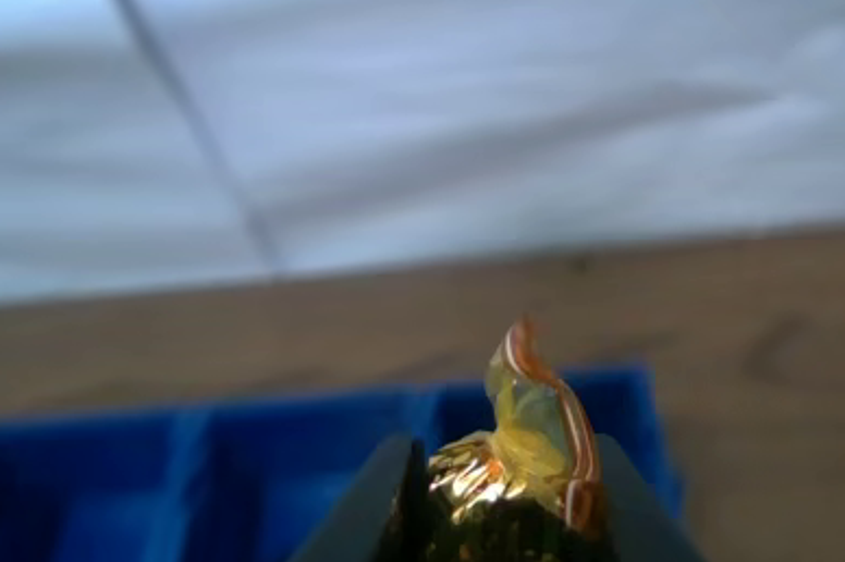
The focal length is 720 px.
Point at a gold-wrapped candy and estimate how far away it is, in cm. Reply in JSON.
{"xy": [512, 506], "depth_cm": 8.1}
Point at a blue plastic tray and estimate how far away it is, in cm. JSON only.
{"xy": [59, 543], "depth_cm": 34.2}
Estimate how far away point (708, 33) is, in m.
0.32
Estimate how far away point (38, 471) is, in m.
0.32
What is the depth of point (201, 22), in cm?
29.4
